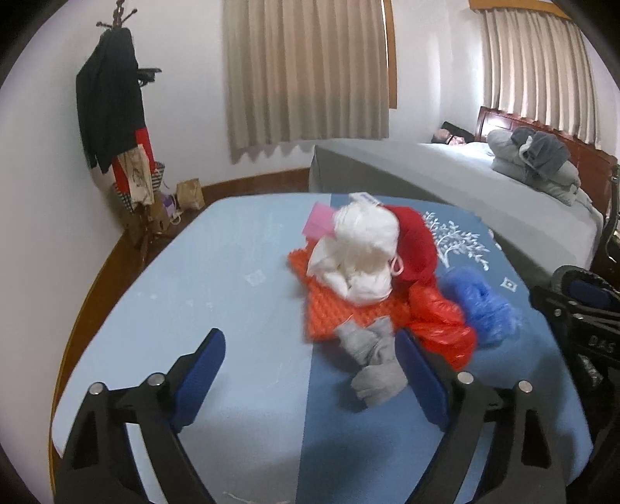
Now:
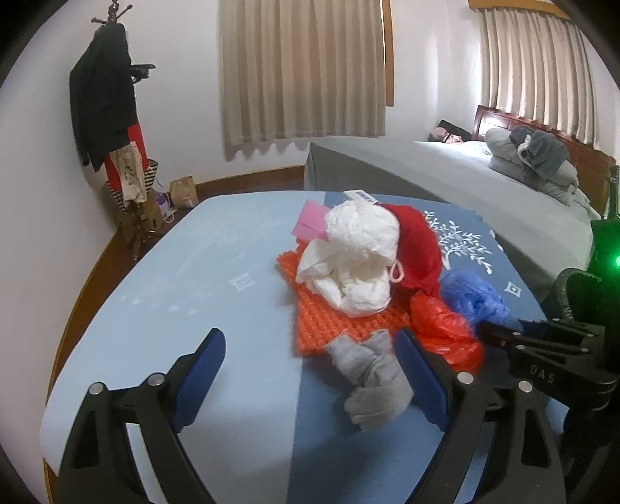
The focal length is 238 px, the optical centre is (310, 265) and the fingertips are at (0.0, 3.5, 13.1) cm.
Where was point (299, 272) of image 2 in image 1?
[310, 266]
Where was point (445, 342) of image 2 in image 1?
[439, 325]
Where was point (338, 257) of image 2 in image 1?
[345, 252]
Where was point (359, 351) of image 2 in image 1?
[364, 334]
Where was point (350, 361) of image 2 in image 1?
[356, 343]
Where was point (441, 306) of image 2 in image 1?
[436, 295]
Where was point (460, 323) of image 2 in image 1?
[453, 310]
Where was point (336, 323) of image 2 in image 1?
[343, 311]
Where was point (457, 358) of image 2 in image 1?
[449, 339]
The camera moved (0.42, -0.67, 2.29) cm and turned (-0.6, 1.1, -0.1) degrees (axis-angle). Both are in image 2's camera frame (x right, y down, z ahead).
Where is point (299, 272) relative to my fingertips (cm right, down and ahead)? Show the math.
Match in image 1: (310, 266)
Lens distortion: small
Without the rotation = (310, 266) rotated by (0.6, -1.1, 0.1) degrees = (305, 264)
Disparity in y = 264 - 272 = -8 px, too small to triangulate
Estimated depth ~ 19.6 cm
Right of the camera = (x - centre x) * depth / focal length = (299 - 310) * 19.6 / 238 = -0.9 cm
Down from the camera = (y - centre y) * depth / focal length = (272 - 265) * 19.6 / 238 = 0.6 cm
Offset = (right, down, depth) - fingertips = (-0.9, 0.6, 19.6) - (0.0, 3.5, 13.1) = (-0.9, -2.9, 6.5) cm
Would closing now pinch that exact spot? no
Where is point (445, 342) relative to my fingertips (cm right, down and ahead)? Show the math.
Match in image 1: (439, 325)
Lens distortion: too large to triangulate
Estimated depth ~ 12.8 cm
Right of the camera ~ 8.6 cm
Down from the camera ~ 4.9 cm
Offset = (right, down, depth) - fingertips = (8.6, 4.9, 12.8) - (0.0, 3.5, 13.1) = (8.6, 1.4, -0.3) cm
Would closing now pinch that exact spot? no
